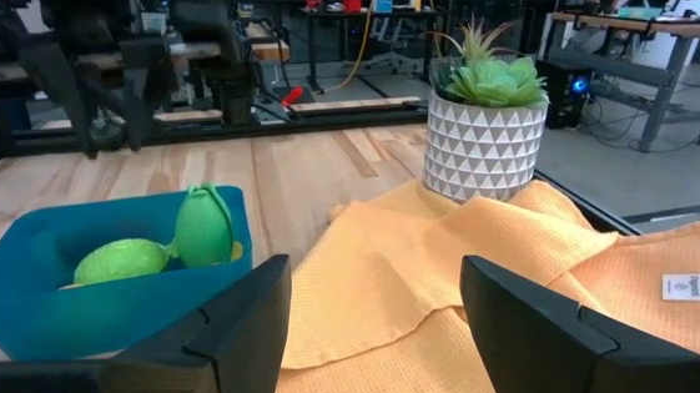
**Question:** What's the camera's distance to pixel [140, 75]?
Options: 11 inches | 23 inches
**Answer:** 11 inches

**Question:** Between pixel [216, 258] and pixel [155, 131], what's closest to the camera?
Options: pixel [155, 131] | pixel [216, 258]
**Answer:** pixel [216, 258]

**Question:** In this picture, how far from the camera is pixel [608, 379]?
Options: 3 inches | 2 inches
**Answer:** 2 inches

**Question:** Distance from camera to pixel [459, 49]: does it exceed 10 inches?
Options: No | Yes
**Answer:** Yes

**Question:** Give me the depth of pixel [629, 225].
Options: 17 inches | 30 inches | 51 inches
**Answer:** 17 inches

**Question:** Please tell me the depth of pixel [215, 25] as seen from the camera.
Options: 27 inches | 13 inches | 3 inches | 7 inches
**Answer:** 13 inches

